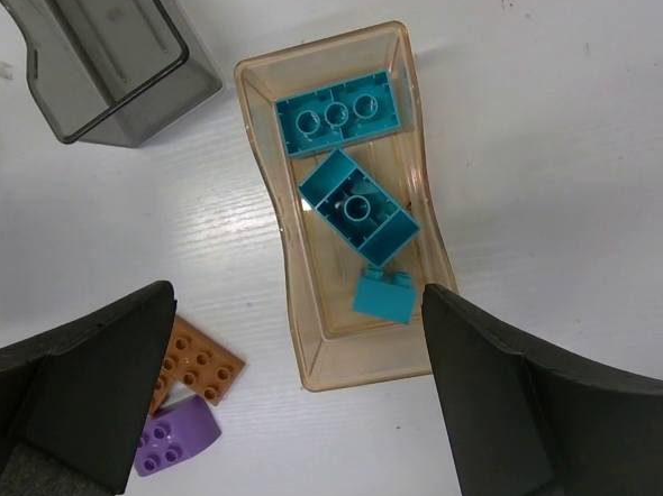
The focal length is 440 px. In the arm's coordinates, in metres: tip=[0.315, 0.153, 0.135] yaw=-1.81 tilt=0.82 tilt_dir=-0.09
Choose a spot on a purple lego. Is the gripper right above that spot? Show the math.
Purple lego: at (174, 439)
Going straight down, the gripper lands at: (336, 255)
Gap right in the image ≈ -0.098 m
Gap up in the image ≈ -0.114 m
Image right, in the arm's axes = (cos(yaw), sin(yaw)) = (cos(-1.81), sin(-1.81)) = (-0.237, -0.972)
Image up, in the arm's axes = (-sin(yaw), cos(yaw)) = (0.972, -0.237)
Move = gap right × image right + gap up × image up = -0.098 × (-0.237, -0.972) + (-0.114) × (0.972, -0.237) = (-0.088, 0.122) m
Target = tip + move = (0.315, 0.153) + (-0.088, 0.122) = (0.227, 0.275) m
Distance to move = √((-0.088)² + 0.122²) = 0.150 m
Lined up (within 0.02 m)? 0.150 ≥ 0.02, so no
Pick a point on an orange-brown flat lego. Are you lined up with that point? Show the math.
Orange-brown flat lego: at (200, 364)
Going straight down, the gripper lands at: (336, 255)
Gap right in the image ≈ -0.084 m
Gap up in the image ≈ -0.069 m
Image right, in the arm's axes = (cos(yaw), sin(yaw)) = (cos(-1.81), sin(-1.81)) = (-0.237, -0.972)
Image up, in the arm's axes = (-sin(yaw), cos(yaw)) = (0.972, -0.237)
Move = gap right × image right + gap up × image up = -0.084 × (-0.237, -0.972) + (-0.069) × (0.972, -0.237) = (-0.047, 0.098) m
Target = tip + move = (0.315, 0.153) + (-0.047, 0.098) = (0.268, 0.251) m
Distance to move = √((-0.047)² + 0.098²) = 0.109 m
Lined up (within 0.02 m)? 0.109 ≥ 0.02, so no
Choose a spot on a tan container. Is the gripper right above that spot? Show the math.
Tan container: at (332, 352)
Going straight down, the gripper lands at: (336, 255)
Gap right in the image ≈ -0.001 m
Gap up in the image ≈ -0.055 m
Image right, in the arm's axes = (cos(yaw), sin(yaw)) = (cos(-1.81), sin(-1.81)) = (-0.237, -0.972)
Image up, in the arm's axes = (-sin(yaw), cos(yaw)) = (0.972, -0.237)
Move = gap right × image right + gap up × image up = -0.001 × (-0.237, -0.972) + (-0.055) × (0.972, -0.237) = (-0.053, 0.014) m
Target = tip + move = (0.315, 0.153) + (-0.053, 0.014) = (0.262, 0.167) m
Distance to move = √((-0.053)² + 0.014²) = 0.055 m
Lined up (within 0.02 m)? 0.055 ≥ 0.02, so no
